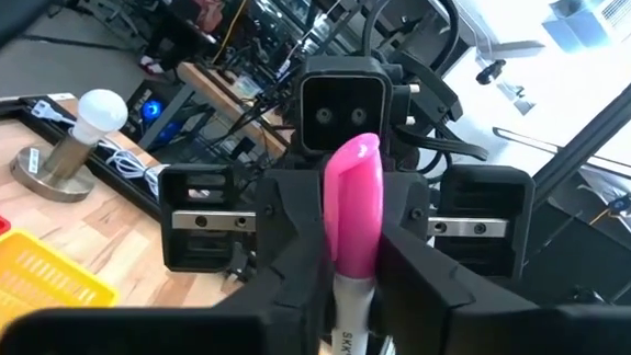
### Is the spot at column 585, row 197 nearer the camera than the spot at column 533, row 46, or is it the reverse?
The spot at column 533, row 46

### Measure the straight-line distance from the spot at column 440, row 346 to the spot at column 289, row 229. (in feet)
~0.3 feet

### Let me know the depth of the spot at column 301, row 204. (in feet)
~0.5 feet

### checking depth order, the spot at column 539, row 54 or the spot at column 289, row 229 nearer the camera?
The spot at column 289, row 229

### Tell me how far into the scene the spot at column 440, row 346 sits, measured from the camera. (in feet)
~0.2 feet

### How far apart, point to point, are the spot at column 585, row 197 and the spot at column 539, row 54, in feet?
~6.5 feet

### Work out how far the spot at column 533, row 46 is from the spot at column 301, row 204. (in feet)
~14.0 feet

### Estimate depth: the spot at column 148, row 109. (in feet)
~7.5 feet

